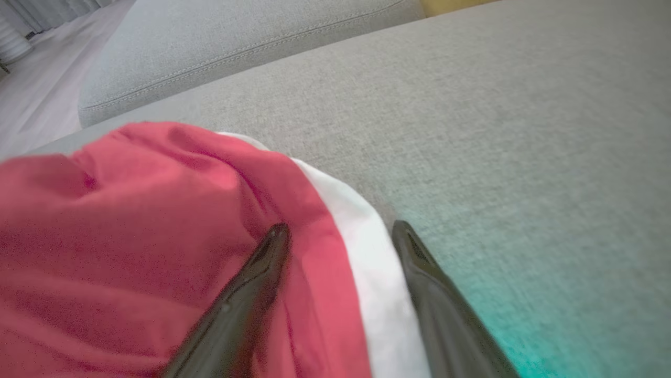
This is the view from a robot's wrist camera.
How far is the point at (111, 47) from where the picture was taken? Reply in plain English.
The z-distance from the camera to the point at (111, 47) is 15.4 in.
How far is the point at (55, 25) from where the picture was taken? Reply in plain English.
The z-distance from the camera to the point at (55, 25) is 93.7 in.
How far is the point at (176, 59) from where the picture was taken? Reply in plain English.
The z-distance from the camera to the point at (176, 59) is 13.6 in.
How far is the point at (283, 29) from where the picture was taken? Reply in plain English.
The z-distance from the camera to the point at (283, 29) is 13.5 in.
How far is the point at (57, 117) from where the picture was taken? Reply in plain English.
The z-distance from the camera to the point at (57, 117) is 45.6 in.
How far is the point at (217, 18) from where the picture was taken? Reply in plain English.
The z-distance from the camera to the point at (217, 18) is 14.1 in.
